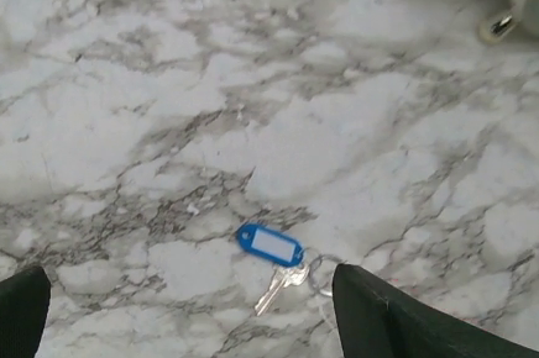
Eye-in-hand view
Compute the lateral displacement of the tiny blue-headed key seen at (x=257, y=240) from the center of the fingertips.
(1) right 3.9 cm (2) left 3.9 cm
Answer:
(1)
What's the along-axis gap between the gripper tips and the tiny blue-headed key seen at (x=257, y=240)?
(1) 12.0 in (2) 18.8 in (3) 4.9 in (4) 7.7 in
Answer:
(3)
